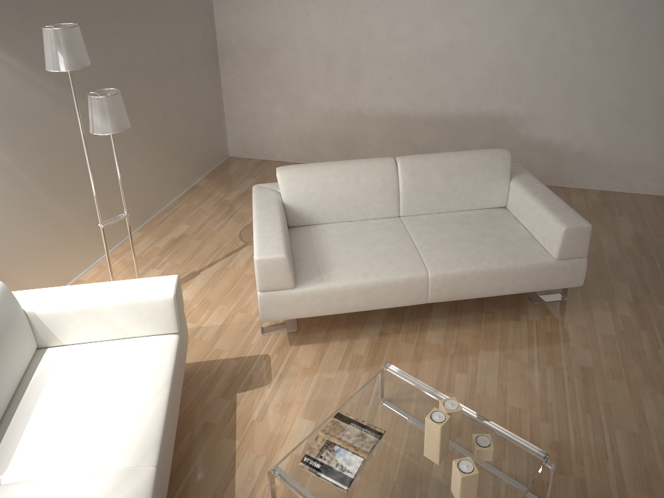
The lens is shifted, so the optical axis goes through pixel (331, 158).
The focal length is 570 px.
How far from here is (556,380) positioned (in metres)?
2.74

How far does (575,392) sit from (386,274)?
103 centimetres

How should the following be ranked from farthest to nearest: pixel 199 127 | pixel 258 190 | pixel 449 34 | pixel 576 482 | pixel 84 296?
1. pixel 199 127
2. pixel 449 34
3. pixel 258 190
4. pixel 84 296
5. pixel 576 482

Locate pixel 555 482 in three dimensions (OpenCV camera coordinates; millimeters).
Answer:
(881, 1278, 2240)

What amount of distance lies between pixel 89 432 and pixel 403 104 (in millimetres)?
3516

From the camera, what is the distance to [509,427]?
8.16ft

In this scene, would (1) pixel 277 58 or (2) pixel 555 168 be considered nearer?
(2) pixel 555 168

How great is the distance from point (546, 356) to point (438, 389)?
62 centimetres

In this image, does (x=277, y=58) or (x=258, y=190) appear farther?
(x=277, y=58)

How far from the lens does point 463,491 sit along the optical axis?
1869mm

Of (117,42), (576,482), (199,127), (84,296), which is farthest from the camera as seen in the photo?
(199,127)

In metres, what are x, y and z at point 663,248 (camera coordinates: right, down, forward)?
(2.22, 0.61, 3.80)

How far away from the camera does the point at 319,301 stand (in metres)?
2.90

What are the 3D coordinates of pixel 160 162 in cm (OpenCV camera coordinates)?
(-135, 3, 447)

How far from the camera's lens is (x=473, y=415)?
2.24m

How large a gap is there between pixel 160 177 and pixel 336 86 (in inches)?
66.3

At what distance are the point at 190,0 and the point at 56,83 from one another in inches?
65.1

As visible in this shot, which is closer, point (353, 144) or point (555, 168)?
point (555, 168)

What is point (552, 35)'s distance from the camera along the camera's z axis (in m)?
4.33

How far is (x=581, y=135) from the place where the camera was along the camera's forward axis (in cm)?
454

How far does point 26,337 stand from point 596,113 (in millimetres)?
4084

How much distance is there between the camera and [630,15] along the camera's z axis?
4.13 metres

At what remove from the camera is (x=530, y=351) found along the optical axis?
9.61 feet
